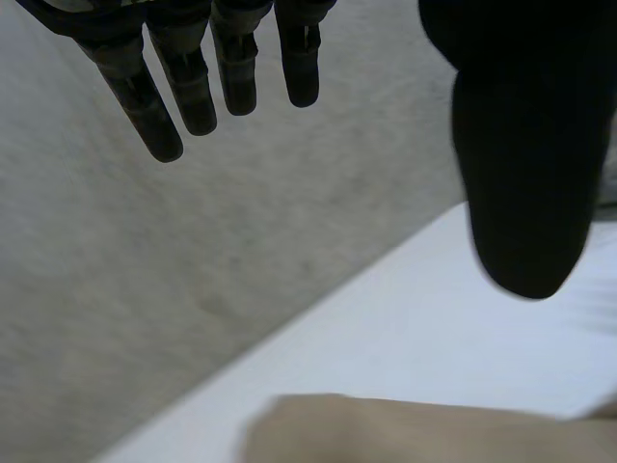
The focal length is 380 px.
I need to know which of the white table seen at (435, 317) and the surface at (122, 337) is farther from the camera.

surface at (122, 337)

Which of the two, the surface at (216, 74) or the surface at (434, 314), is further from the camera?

surface at (216, 74)

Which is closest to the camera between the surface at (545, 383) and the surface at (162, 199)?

surface at (545, 383)

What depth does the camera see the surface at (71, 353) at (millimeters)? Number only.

534

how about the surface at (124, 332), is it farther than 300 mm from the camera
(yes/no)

yes

